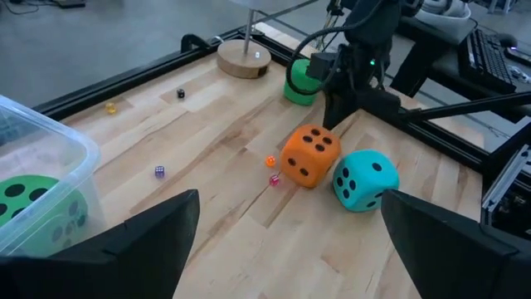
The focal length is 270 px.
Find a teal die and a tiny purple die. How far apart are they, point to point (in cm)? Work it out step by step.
Teal die: pixel (366, 173), depth: about 42.9 cm
Tiny purple die: pixel (159, 169), depth: about 43.1 cm
Offset across the image: about 33.1 cm
Depth offset = 43.1 - 42.9 = 0.2 cm
Distance = sqrt(offset across the image^2 + depth offset^2) = sqrt(33.1^2 + 0.2^2) = 33.1 cm
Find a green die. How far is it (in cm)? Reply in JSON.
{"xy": [56, 232], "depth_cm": 26.8}
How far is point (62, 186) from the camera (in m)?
0.241
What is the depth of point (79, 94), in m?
0.503
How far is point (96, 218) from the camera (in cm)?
35.5
